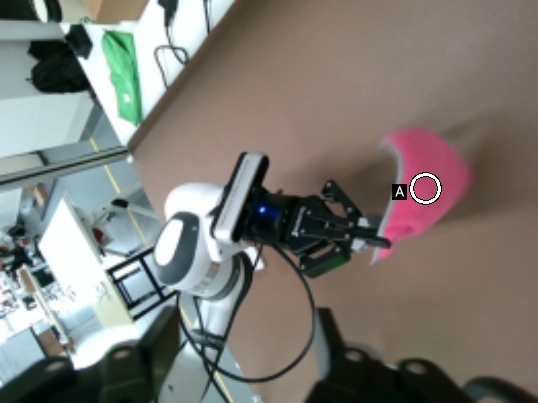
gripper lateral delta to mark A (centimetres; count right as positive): 19.7
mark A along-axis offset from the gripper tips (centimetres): 22.8
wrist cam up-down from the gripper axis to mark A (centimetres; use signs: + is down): -5.1
